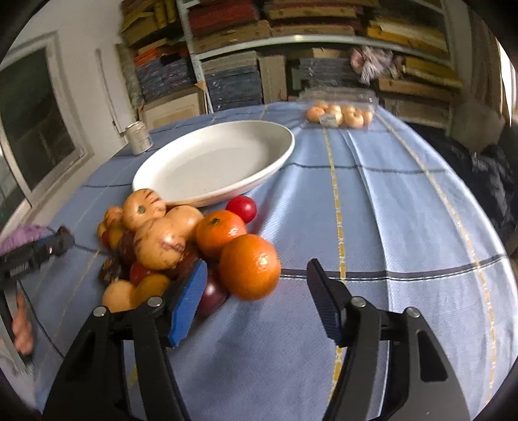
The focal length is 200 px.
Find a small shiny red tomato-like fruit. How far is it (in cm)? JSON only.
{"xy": [242, 208], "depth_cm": 19.5}
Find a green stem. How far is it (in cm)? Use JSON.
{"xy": [215, 221], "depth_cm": 16.3}
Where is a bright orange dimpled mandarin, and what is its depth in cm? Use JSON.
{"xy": [250, 266], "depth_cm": 12.4}
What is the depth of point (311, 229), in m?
0.189
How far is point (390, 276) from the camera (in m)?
0.132
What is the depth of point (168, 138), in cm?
52.4
